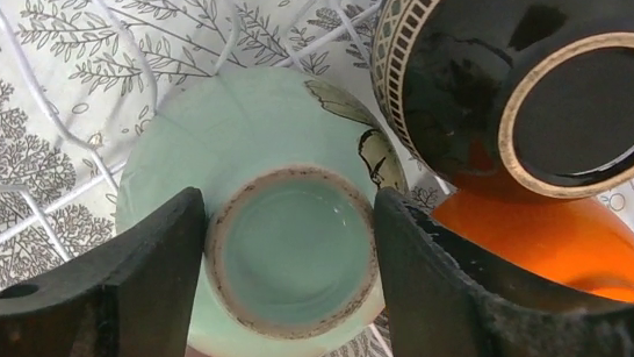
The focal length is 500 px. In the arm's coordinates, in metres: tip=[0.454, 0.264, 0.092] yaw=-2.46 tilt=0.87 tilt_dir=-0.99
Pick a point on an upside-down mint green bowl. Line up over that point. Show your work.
Upside-down mint green bowl: at (259, 143)
Going straight down, the gripper lands at: (288, 198)
Error right in the image ≈ -0.008 m
Error up in the image ≈ 0.016 m
Image right, in the arm's axes = (cos(yaw), sin(yaw)) = (cos(-2.46), sin(-2.46)) = (-0.777, -0.630)
Image up, in the arm's axes = (-sin(yaw), cos(yaw)) = (0.630, -0.777)
Move = error right × image right + error up × image up = -0.008 × (-0.777, -0.630) + 0.016 × (0.630, -0.777) = (0.016, -0.007) m
Target = tip + move = (0.454, 0.264) + (0.016, -0.007) = (0.470, 0.257) m
Distance to move = √(0.016² + (-0.007)²) = 0.017 m
Lined up before moving (within 0.02 m)? 0.017 < 0.02, so yes
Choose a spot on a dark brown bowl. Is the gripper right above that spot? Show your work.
Dark brown bowl: at (549, 38)
Going straight down, the gripper lands at: (288, 198)
Error right in the image ≈ 0.071 m
Error up in the image ≈ 0.045 m
Image right, in the arm's axes = (cos(yaw), sin(yaw)) = (cos(-2.46), sin(-2.46)) = (-0.777, -0.630)
Image up, in the arm's axes = (-sin(yaw), cos(yaw)) = (0.630, -0.777)
Move = error right × image right + error up × image up = 0.071 × (-0.777, -0.630) + 0.045 × (0.630, -0.777) = (-0.027, -0.080) m
Target = tip + move = (0.454, 0.264) + (-0.027, -0.080) = (0.427, 0.184) m
Distance to move = √((-0.027)² + (-0.080)²) = 0.084 m
Lined up (within 0.02 m)? 0.084 ≥ 0.02, so no
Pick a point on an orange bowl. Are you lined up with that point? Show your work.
Orange bowl: at (561, 242)
Going straight down, the gripper lands at: (288, 198)
Error right in the image ≈ 0.104 m
Error up in the image ≈ -0.021 m
Image right, in the arm's axes = (cos(yaw), sin(yaw)) = (cos(-2.46), sin(-2.46)) = (-0.777, -0.630)
Image up, in the arm's axes = (-sin(yaw), cos(yaw)) = (0.630, -0.777)
Move = error right × image right + error up × image up = 0.104 × (-0.777, -0.630) + (-0.021) × (0.630, -0.777) = (-0.094, -0.049) m
Target = tip + move = (0.454, 0.264) + (-0.094, -0.049) = (0.360, 0.215) m
Distance to move = √((-0.094)² + (-0.049)²) = 0.106 m
Lined up (within 0.02 m)? 0.106 ≥ 0.02, so no
